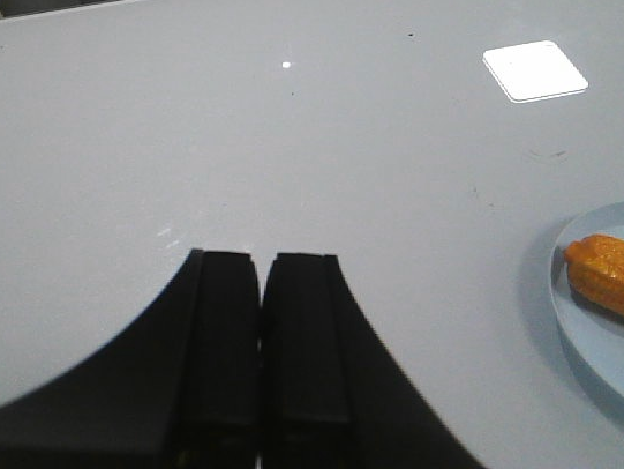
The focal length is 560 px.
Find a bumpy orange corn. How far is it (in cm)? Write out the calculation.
Position in the image: (599, 260)
Opposite edges: (598, 235), (598, 304)
Apparent size = 304 − 235 = 69 px
Actual size ≈ 4.8 cm
Distance = focal length × actual size ÷ apparent size = 560 × 4.8 ÷ 69 = 39.0 cm
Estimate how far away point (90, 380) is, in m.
0.074
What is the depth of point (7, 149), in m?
0.591
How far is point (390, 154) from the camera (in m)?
0.539
